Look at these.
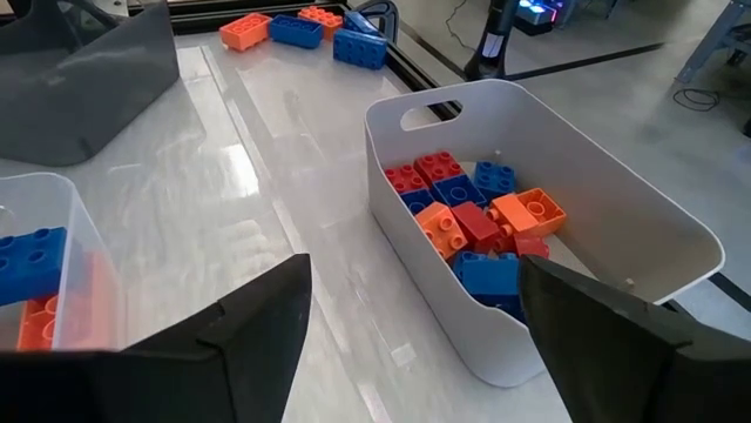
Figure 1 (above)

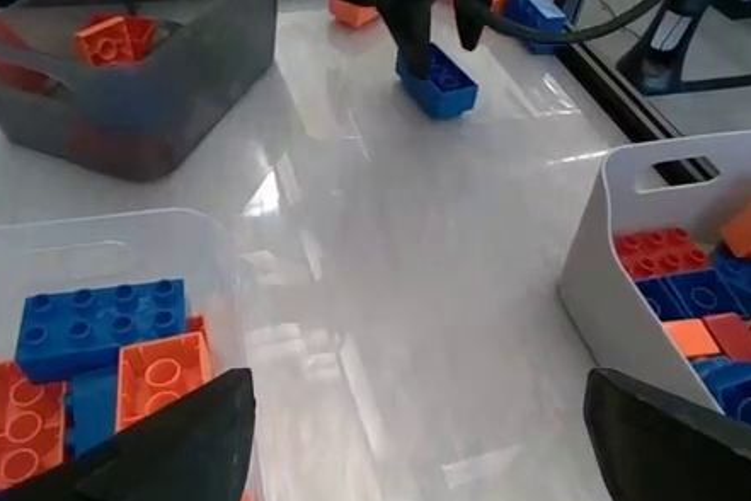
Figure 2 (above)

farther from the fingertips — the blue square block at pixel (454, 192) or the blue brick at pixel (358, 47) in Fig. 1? blue brick
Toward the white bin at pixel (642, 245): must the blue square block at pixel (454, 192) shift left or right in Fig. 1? right
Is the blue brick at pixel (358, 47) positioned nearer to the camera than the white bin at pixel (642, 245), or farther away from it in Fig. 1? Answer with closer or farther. farther
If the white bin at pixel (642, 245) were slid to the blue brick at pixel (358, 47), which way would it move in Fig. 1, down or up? up
